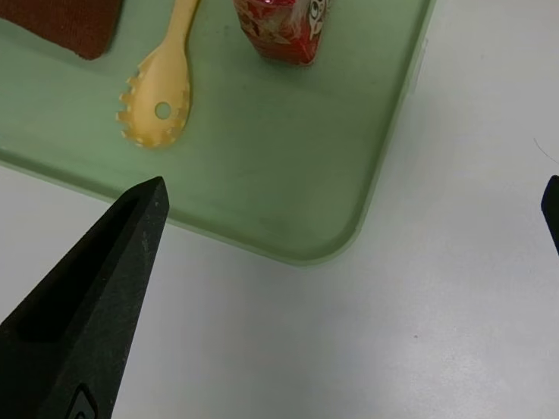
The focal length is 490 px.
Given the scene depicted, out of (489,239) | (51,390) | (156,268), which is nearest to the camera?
(51,390)

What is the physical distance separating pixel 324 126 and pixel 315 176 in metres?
0.028

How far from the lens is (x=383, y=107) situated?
10.63 inches

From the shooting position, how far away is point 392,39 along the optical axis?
0.881 feet

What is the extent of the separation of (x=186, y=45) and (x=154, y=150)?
63 mm

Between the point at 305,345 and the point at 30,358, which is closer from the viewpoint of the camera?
the point at 30,358

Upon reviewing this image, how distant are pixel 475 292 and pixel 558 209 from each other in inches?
6.49

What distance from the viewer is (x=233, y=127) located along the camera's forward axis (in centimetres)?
28.5

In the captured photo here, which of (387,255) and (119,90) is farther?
(119,90)

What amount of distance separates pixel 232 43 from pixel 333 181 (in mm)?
98

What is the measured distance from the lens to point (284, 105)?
11.02 inches

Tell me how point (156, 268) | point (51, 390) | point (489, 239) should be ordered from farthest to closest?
1. point (156, 268)
2. point (489, 239)
3. point (51, 390)

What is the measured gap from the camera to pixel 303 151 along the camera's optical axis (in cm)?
27.8

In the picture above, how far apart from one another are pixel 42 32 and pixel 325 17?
0.494ft

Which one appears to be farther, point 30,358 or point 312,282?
point 312,282

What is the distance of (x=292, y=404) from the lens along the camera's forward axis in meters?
0.281

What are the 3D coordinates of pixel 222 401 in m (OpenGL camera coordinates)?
(-0.033, -0.112, -0.288)

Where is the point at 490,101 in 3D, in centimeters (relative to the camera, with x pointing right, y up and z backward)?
(11.5, 5.9, -26.0)

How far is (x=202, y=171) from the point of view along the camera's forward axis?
28.9cm

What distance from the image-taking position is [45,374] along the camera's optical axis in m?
0.068

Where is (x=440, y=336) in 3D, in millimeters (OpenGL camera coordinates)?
(89, -70, -265)

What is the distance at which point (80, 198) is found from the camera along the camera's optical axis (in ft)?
0.997

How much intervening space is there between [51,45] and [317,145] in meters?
0.174
